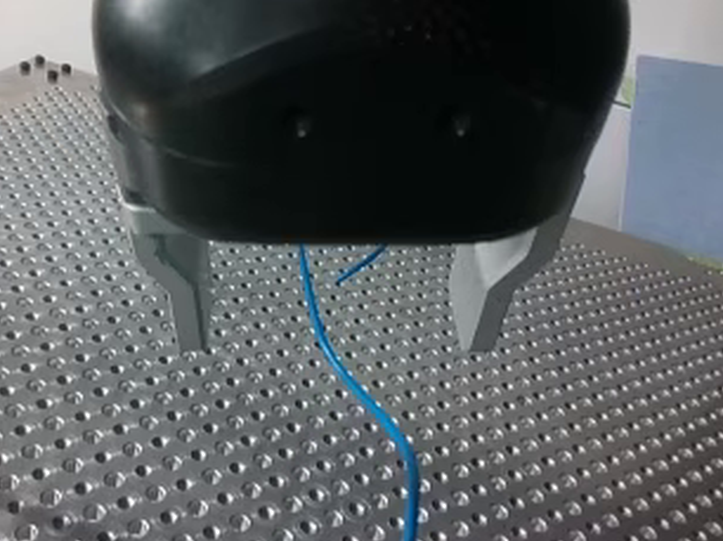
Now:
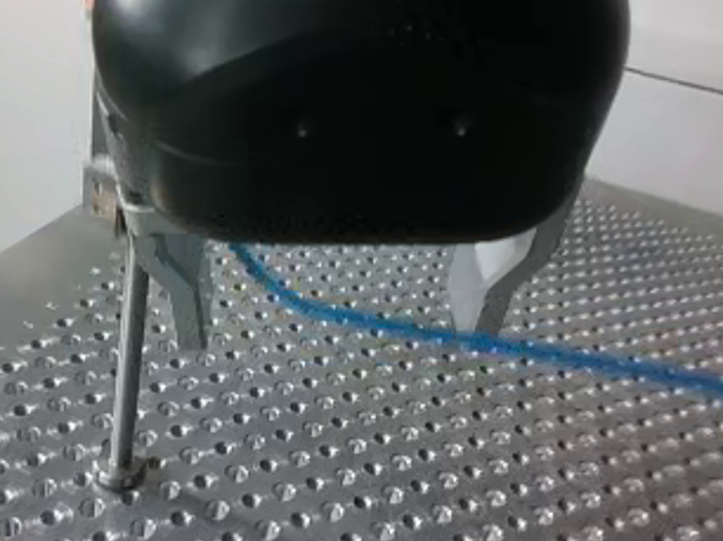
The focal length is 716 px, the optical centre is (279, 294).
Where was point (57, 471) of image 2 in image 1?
out of view
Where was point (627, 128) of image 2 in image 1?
hidden
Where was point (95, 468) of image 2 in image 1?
out of view
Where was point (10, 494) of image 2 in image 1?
out of view
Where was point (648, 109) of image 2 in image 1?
hidden
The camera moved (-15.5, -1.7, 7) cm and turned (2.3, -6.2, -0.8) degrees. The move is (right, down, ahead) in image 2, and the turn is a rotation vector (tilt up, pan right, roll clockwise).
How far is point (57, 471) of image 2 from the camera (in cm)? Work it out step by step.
Same point in image 1: out of view, so can't triangulate
Estimated depth: about 27.1 cm
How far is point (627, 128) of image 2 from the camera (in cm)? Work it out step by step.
Same point in image 1: hidden, so can't triangulate
Estimated depth: about 102.7 cm
